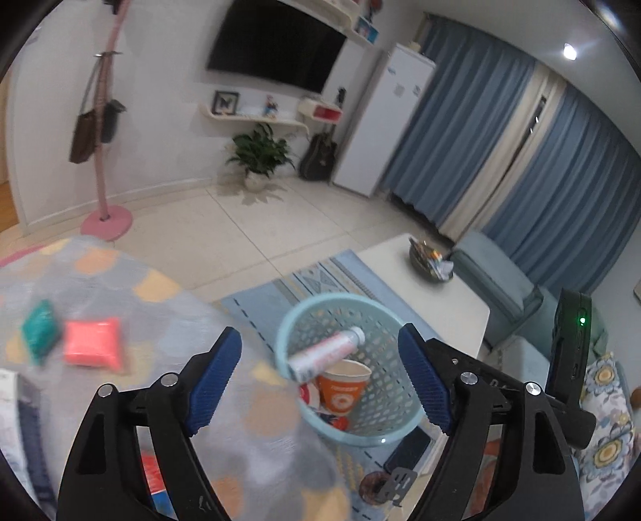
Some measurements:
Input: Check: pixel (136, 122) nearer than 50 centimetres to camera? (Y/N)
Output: N.
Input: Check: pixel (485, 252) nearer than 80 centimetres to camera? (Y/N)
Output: N.
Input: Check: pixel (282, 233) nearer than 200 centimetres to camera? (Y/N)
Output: Y.
